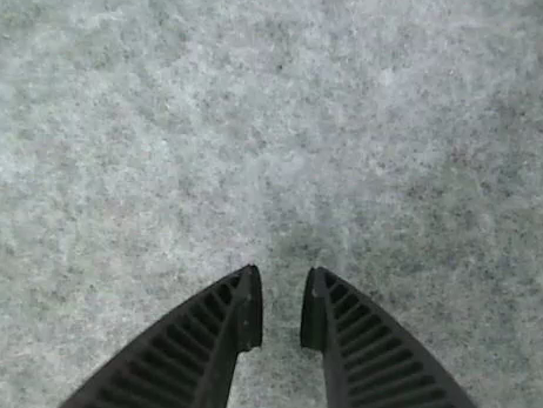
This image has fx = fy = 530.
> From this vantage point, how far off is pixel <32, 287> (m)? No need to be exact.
0.14 m.
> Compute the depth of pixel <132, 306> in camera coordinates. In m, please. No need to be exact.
0.14 m.
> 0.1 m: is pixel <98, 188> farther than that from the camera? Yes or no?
Yes.
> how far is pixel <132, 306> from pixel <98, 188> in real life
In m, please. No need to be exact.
0.03 m.
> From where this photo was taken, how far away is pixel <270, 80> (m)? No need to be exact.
0.14 m.
